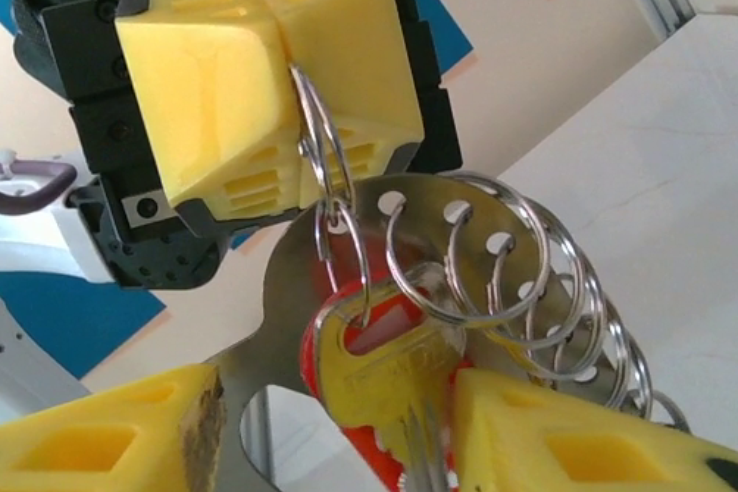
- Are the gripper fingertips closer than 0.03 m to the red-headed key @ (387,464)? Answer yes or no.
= yes
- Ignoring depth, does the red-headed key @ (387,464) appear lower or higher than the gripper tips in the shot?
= lower
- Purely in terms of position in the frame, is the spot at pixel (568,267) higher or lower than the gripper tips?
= higher
